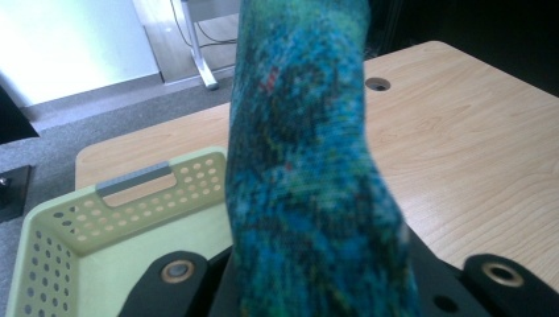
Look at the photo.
Measured from the camera, the cloth at (x=301, y=172) is 61 mm away.
The depth of the surface at (x=301, y=201) is 60 mm.
In this image, the depth of the surface at (x=69, y=71) is roughly 1505 mm.
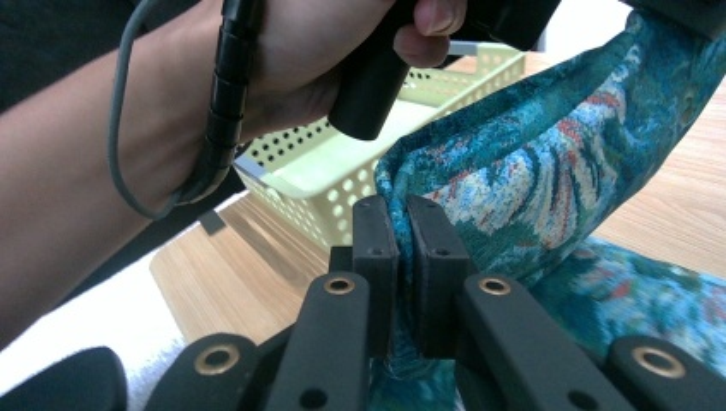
Measured from the camera, the surface at (x=142, y=69) is 116 mm away.
The depth of the cloth at (x=547, y=161) is 126 mm.
In this image, the depth of the surface at (x=127, y=232) is roughly 138 mm.
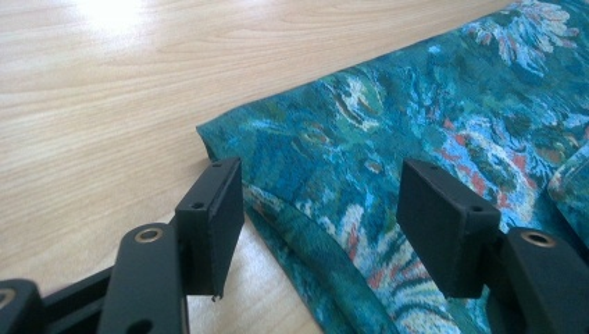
Measured from the camera, the patterned cloth at (x=418, y=139) is 172 mm away.
The depth of the surface at (x=559, y=125) is 196 mm.
In this image, the depth of the surface at (x=45, y=290) is roughly 108 mm.
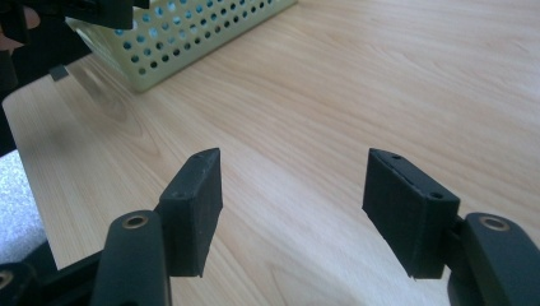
Measured from the camera, the basket at (x=191, y=32) is 317 mm away.
The depth of the surface at (x=424, y=251) is 73 mm.
In this image, the depth of the surface at (x=219, y=29) is roughly 343 mm.
